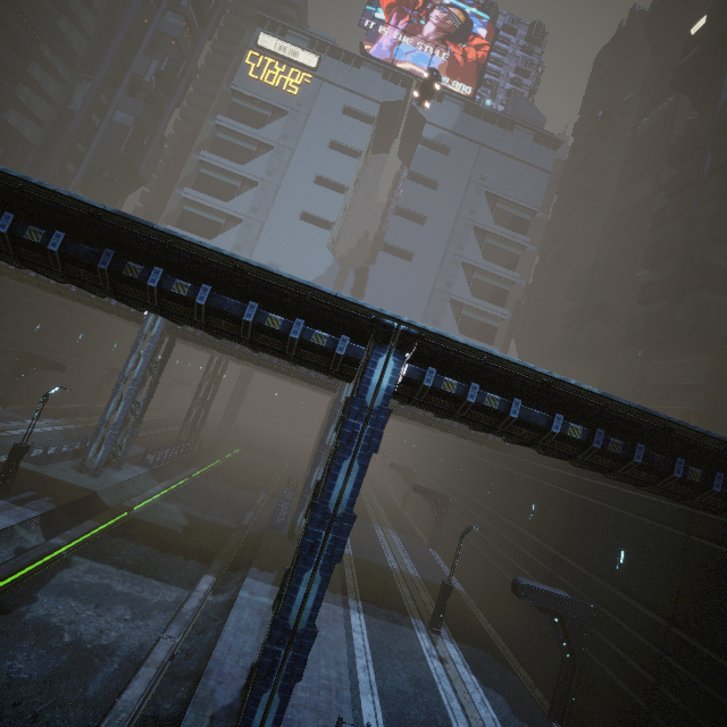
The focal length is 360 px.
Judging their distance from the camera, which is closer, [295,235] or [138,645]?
[138,645]

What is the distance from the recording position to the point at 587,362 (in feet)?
145

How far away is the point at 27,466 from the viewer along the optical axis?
21328 mm

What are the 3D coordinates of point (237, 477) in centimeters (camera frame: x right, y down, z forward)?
(-1305, 1187, 3778)

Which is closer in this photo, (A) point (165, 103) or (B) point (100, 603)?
(B) point (100, 603)

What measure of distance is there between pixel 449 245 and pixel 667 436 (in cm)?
4759

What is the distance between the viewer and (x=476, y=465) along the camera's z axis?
30969 mm

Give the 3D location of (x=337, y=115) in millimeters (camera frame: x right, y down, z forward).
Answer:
(-3819, -37085, 54312)

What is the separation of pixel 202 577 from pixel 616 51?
3546 inches

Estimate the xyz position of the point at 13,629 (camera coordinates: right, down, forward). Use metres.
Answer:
(-11.52, 8.75, 11.95)

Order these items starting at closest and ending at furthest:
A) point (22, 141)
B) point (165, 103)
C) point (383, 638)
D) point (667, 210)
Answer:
point (383, 638), point (667, 210), point (22, 141), point (165, 103)

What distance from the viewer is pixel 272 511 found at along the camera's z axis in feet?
96.7

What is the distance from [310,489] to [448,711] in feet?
43.7

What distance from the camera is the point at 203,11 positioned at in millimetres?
50719

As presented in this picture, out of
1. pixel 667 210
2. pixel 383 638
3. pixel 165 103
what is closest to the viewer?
pixel 383 638

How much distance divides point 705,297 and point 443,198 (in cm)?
3526

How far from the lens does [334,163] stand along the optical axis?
175ft

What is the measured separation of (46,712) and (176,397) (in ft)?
203

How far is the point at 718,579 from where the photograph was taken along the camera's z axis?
39.2 feet

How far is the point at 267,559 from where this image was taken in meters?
20.3

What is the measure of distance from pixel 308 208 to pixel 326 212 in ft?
8.74

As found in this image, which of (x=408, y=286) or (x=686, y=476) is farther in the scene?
(x=408, y=286)

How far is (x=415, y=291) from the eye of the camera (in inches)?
2074
